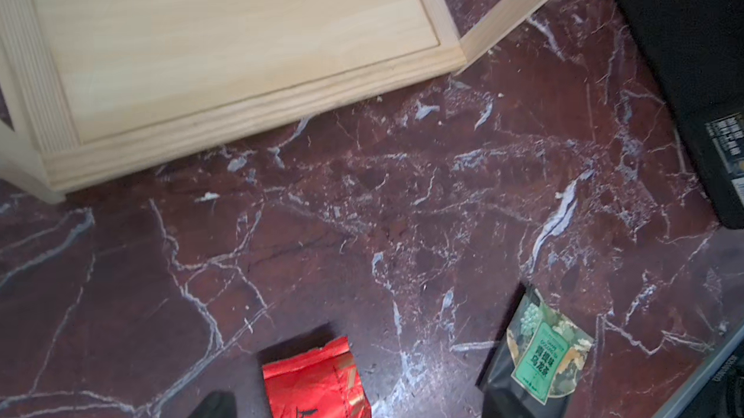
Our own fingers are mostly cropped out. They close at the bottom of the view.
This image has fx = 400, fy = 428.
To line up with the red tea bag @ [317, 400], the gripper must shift left.
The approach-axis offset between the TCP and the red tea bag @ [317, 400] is 4 inches.
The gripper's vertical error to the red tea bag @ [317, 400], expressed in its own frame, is 5 inches down.
